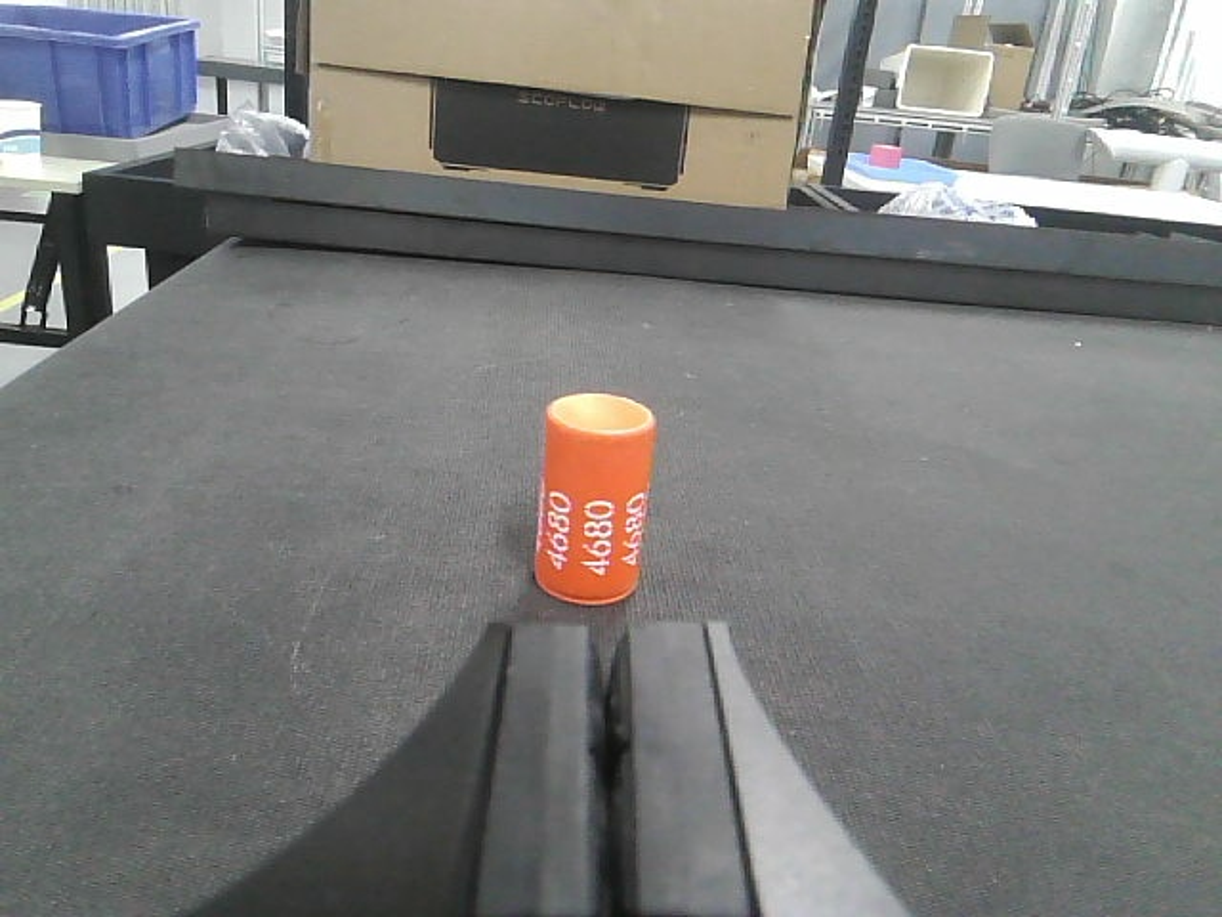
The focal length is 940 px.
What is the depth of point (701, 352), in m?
0.729
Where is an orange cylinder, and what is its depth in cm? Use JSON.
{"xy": [594, 497], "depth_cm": 37.6}
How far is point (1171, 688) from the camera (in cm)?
38.2
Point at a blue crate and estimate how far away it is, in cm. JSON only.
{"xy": [94, 67], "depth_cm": 131.4}
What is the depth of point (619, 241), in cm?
90.2
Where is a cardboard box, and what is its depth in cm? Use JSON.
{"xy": [562, 86], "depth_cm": 86.9}
